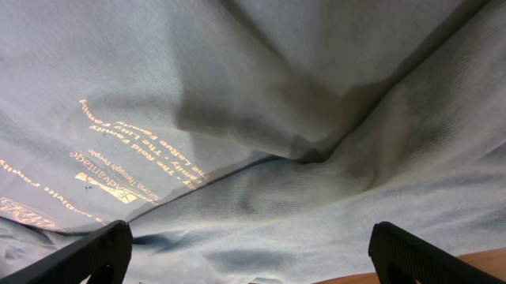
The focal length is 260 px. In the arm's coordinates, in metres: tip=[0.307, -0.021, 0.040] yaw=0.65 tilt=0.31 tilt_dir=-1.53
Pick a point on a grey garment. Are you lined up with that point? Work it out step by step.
Grey garment: at (255, 80)
Where the gripper would land: (266, 157)
Gap right in the picture: about -0.007 m
Gap up in the picture: about 0.040 m
Picture right, in the arm's axes = (cos(yaw), sin(yaw)) = (cos(0.65), sin(0.65)) = (0.796, 0.605)
Picture up, in the arm's axes = (-sin(yaw), cos(yaw)) = (-0.605, 0.796)
Move = gap right * picture right + gap up * picture up = -0.007 * (0.796, 0.605) + 0.040 * (-0.605, 0.796) = (-0.030, 0.028) m
New position = tip + move = (0.307, -0.021) + (-0.030, 0.028) = (0.277, 0.007) m
Length of the move = sqrt((-0.030)^2 + 0.028^2) = 0.041 m
Lined up (within 0.02 m)? 0.041 >= 0.02, so no
